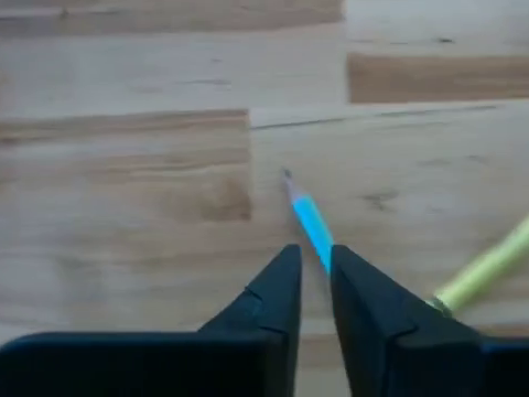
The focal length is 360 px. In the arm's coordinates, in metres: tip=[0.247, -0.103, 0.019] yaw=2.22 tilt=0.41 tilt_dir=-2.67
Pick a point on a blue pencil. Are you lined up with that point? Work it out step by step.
Blue pencil: pixel (309, 224)
Where the gripper would land: (308, 255)
Gap right in the picture ≈ 0.000 m
Gap up in the picture ≈ 0.011 m
Picture right, in the arm's axes = (cos(yaw), sin(yaw)) = (cos(2.22), sin(2.22)) = (-0.605, 0.797)
Picture up, in the arm's axes = (-sin(yaw), cos(yaw)) = (-0.797, -0.605)
Move = gap right × picture right + gap up × picture up = 0.000 × (-0.605, 0.797) + 0.011 × (-0.797, -0.605) = (-0.009, -0.007) m
Target = tip + move = (0.247, -0.103) + (-0.009, -0.007) = (0.238, -0.110) m
Length of the move = √((-0.009)² + (-0.007)²) = 0.011 m
Lined up (within 0.02 m)? 0.011 < 0.02, so yes
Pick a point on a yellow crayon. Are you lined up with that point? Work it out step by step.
Yellow crayon: pixel (507, 250)
Where the gripper would land: (308, 255)
Gap right in the picture ≈ 0.076 m
Gap up in the picture ≈ 0.001 m
Picture right, in the arm's axes = (cos(yaw), sin(yaw)) = (cos(2.22), sin(2.22)) = (-0.605, 0.797)
Picture up, in the arm's axes = (-sin(yaw), cos(yaw)) = (-0.797, -0.605)
Move = gap right × picture right + gap up × picture up = 0.076 × (-0.605, 0.797) + 0.001 × (-0.797, -0.605) = (-0.047, 0.060) m
Target = tip + move = (0.247, -0.103) + (-0.047, 0.060) = (0.200, -0.043) m
Length of the move = √((-0.047)² + 0.060²) = 0.076 m
Lined up (within 0.02 m)? 0.076 ≥ 0.02, so no
